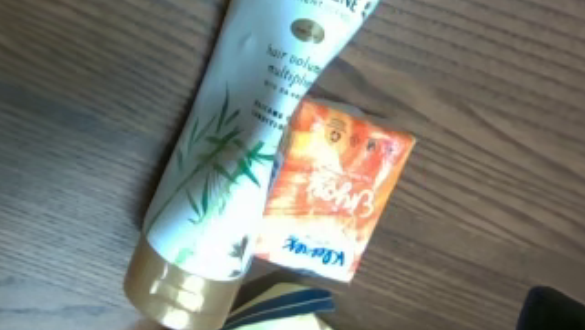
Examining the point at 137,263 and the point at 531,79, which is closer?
the point at 137,263

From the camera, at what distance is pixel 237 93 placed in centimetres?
22.5

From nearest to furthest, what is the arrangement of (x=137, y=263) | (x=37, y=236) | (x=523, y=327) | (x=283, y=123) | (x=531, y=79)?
1. (x=523, y=327)
2. (x=283, y=123)
3. (x=137, y=263)
4. (x=37, y=236)
5. (x=531, y=79)

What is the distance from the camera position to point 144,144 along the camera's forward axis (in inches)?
10.28

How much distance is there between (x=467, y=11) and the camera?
274mm

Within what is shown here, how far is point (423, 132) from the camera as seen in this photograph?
29.4 cm

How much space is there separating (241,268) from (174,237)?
30 mm

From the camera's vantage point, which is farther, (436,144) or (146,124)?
(436,144)

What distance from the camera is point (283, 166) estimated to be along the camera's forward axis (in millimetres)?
252

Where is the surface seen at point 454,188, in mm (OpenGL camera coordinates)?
(78, -11, -311)

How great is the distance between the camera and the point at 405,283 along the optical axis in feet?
1.074

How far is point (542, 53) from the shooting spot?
0.958 feet

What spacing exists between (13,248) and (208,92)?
0.398 feet

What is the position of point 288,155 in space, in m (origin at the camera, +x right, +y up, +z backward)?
(-0.002, 0.004, -0.251)

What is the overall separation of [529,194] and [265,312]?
0.147 m

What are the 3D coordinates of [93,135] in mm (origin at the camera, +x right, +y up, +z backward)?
(-88, 12, -253)

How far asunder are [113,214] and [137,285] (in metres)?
0.045

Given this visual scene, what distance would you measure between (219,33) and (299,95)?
4.9 cm

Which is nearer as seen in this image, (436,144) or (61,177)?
(61,177)

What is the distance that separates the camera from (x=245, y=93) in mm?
222

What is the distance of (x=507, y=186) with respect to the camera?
0.318 metres

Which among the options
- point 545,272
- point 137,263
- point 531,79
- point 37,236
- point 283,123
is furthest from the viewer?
point 545,272

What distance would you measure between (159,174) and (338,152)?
0.081 m
